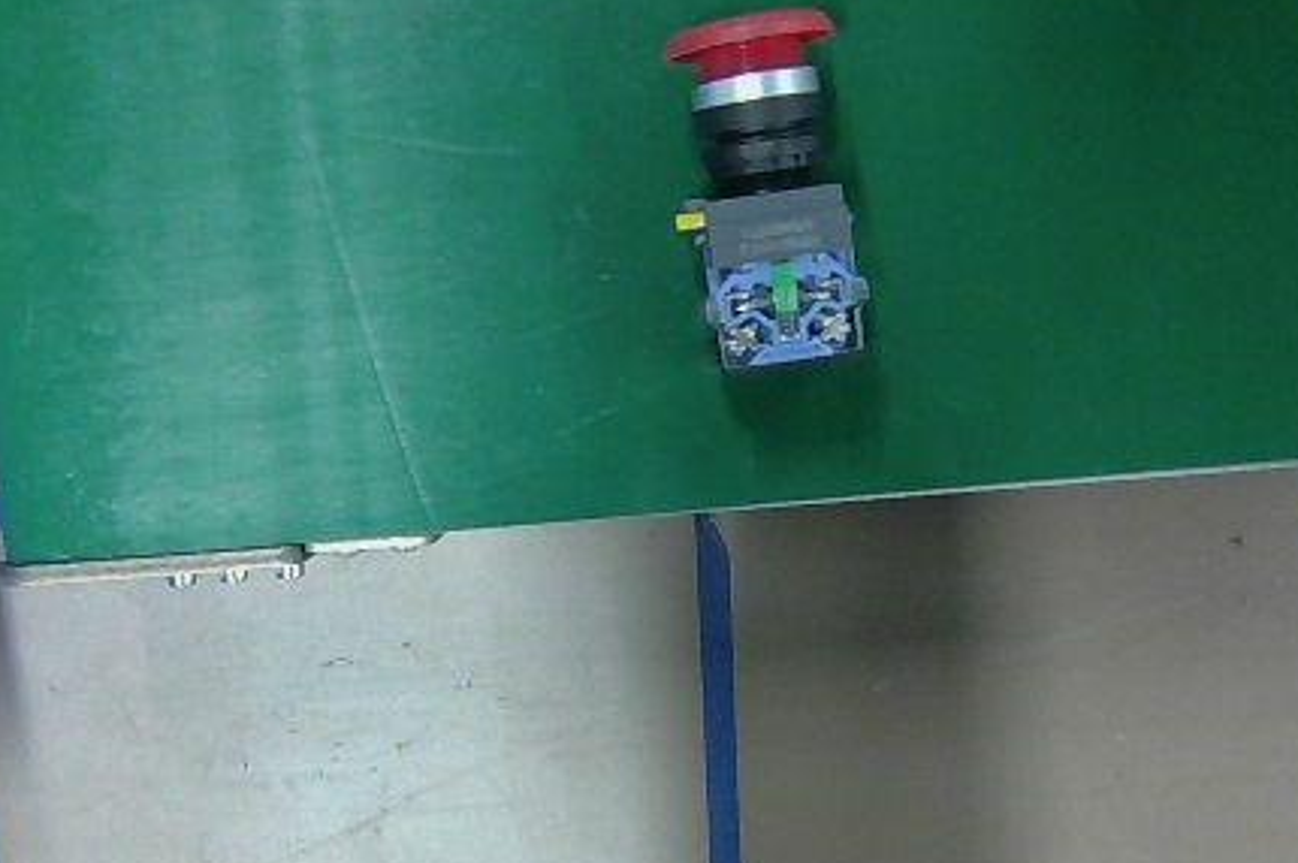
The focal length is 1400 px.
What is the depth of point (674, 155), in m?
0.34
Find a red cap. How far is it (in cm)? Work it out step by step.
Position in the image: (771, 37)
Edge pixels: (669, 57), (836, 29)
Apparent size = sqrt((836 - 669)^2 + (57 - 29)^2) = 169 px
Real size ≈ 4.0 cm
Depth = focal length * real size / apparent size = 1400 * 4.0 / 169 = 33.1 cm
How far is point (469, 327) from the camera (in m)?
0.35
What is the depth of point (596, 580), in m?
0.43
